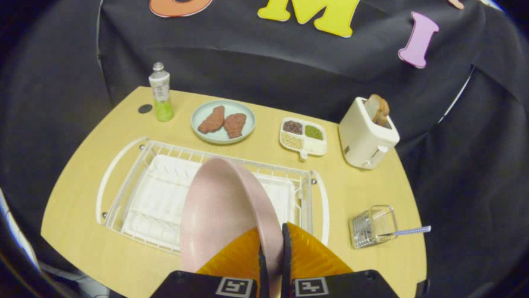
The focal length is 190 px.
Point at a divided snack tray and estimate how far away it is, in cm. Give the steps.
Location: (304, 136)
Edges: (280, 131), (327, 146)
Apparent span = √((327 − 280)² + (146 − 131)²) = 49 px
Physical span ≈ 16.6 cm
Depth = focal length × physical span ÷ apparent span = 190 × 16.6 ÷ 49 = 64.4 cm
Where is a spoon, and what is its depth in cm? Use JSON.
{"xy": [411, 231], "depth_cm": 29.6}
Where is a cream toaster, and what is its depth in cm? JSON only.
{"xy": [368, 133], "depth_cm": 50.5}
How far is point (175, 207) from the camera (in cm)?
36.2
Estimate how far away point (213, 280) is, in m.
0.061
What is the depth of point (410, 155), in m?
0.966
